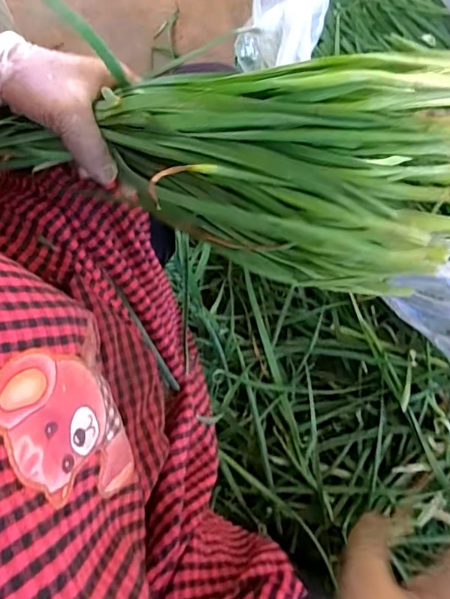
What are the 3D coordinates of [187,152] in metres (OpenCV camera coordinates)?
(-0.025, -0.096, 0.283)

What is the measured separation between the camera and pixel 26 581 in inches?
8.93

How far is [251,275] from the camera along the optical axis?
2.459ft

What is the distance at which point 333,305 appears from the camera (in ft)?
2.362

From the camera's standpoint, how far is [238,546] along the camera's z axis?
511 millimetres

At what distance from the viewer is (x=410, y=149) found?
0.280m

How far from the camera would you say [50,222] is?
1.309 feet

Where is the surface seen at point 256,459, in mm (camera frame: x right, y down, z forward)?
(31, 184, 722)

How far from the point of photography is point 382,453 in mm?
713

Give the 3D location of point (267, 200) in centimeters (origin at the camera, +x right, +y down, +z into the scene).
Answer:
(2.2, -6.5, 28.3)

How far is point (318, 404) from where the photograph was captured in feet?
2.363

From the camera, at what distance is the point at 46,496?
0.259 metres
